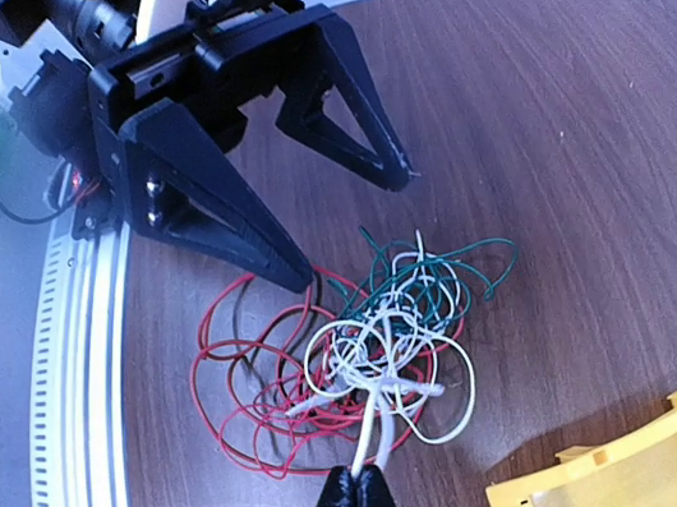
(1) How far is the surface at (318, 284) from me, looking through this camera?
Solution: 12.7 inches
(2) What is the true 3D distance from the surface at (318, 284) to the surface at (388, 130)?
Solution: 6.8 inches
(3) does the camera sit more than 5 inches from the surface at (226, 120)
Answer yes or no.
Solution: yes
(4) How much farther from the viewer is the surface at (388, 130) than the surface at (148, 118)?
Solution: 2.2 inches
